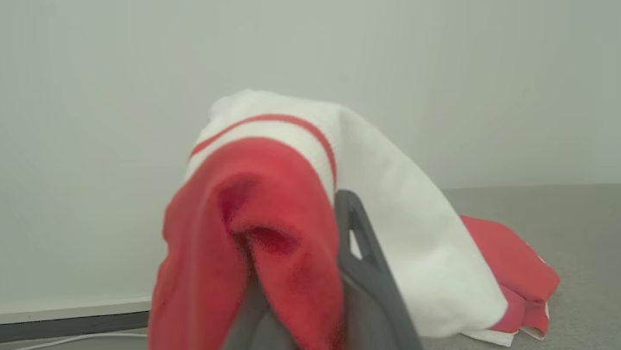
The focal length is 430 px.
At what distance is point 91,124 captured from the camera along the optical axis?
0.706 m

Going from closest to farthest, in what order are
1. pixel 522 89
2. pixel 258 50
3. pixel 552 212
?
pixel 552 212
pixel 258 50
pixel 522 89

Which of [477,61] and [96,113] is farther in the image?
[477,61]

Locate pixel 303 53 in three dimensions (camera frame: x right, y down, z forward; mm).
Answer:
(-15, -213, 741)

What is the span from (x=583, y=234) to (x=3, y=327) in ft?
3.258

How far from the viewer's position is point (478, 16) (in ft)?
2.545

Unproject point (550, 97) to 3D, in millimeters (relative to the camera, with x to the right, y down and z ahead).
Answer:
(500, -163, 883)

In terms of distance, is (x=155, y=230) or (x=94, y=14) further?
(x=155, y=230)

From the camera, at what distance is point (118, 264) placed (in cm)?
81.9

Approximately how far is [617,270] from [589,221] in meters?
0.127

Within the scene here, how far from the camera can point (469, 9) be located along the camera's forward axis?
76.6 centimetres

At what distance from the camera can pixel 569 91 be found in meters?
0.890

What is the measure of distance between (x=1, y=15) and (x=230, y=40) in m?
0.332

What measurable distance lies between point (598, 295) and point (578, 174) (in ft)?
2.090

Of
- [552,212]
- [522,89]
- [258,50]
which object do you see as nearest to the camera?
[552,212]

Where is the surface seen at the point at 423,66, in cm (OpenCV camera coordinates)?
(20.9, -20.5, 79.6)

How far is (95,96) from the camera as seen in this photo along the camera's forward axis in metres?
0.692

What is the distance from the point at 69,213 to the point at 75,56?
27.5 cm

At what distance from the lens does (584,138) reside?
3.123ft

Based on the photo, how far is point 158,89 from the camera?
0.710m

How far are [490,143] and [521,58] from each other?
17.9cm

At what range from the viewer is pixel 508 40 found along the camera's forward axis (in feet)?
2.656

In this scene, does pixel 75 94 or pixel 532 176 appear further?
pixel 532 176
